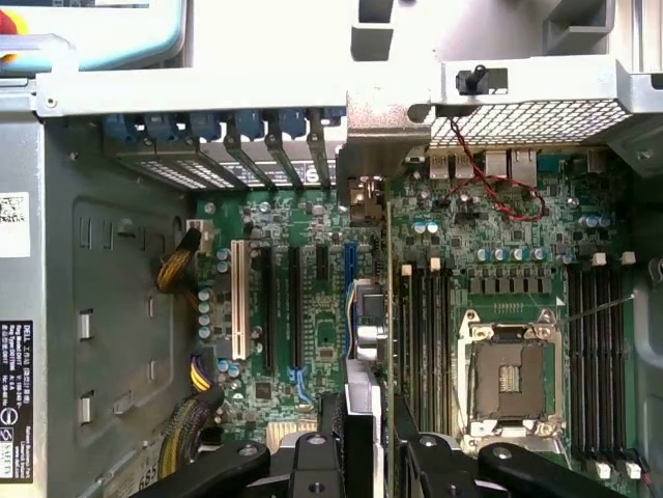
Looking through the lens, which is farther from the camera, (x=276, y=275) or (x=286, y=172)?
(x=276, y=275)

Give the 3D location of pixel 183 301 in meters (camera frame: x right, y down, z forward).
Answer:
(-0.108, 0.035, 0.300)

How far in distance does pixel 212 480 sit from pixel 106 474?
15.2 centimetres

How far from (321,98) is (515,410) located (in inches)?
10.40

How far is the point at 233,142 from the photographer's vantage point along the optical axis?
198 millimetres

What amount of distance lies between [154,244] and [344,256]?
129mm

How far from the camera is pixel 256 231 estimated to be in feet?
1.006

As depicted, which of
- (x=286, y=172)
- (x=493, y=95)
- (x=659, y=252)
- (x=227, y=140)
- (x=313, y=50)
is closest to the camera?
(x=493, y=95)

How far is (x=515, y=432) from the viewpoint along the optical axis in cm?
29.2

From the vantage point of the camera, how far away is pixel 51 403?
16.5 cm

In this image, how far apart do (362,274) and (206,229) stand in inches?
4.64

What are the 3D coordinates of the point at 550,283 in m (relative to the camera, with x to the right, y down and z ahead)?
(0.159, 0.022, 0.294)

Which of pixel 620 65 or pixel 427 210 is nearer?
pixel 620 65

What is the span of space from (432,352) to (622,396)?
0.141 meters

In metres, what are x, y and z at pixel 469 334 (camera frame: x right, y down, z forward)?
(0.102, 0.059, 0.299)

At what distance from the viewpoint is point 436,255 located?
30.0cm

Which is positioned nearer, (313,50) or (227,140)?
(227,140)

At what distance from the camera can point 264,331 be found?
0.998ft

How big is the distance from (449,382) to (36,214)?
0.269 metres

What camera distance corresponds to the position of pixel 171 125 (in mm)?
188

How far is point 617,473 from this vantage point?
0.294 meters

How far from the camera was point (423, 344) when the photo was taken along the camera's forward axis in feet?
0.988

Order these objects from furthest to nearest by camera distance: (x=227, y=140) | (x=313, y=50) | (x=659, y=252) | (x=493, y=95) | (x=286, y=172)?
(x=313, y=50) → (x=659, y=252) → (x=286, y=172) → (x=227, y=140) → (x=493, y=95)
